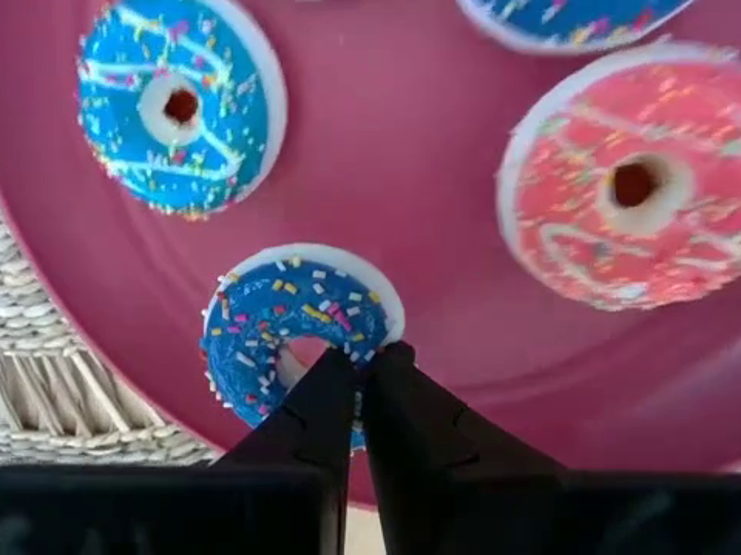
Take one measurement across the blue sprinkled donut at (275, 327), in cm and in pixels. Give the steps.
True size ≈ 4.3 cm
Edge pixels: (207, 369), (377, 270)
Apparent size = √((377 − 207)² + (369 − 270)²) = 197 px
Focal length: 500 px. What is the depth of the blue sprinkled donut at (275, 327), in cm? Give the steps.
Depth = focal length × true size ÷ apparent size = 500 × 4.3 ÷ 197 = 10.9 cm
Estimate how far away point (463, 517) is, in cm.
5.3
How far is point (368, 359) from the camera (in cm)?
9.7
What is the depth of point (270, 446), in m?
0.06
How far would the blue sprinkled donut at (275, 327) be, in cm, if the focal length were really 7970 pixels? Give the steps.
Depth = focal length × true size ÷ apparent size = 7970 × 4.3 ÷ 197 = 174.0 cm
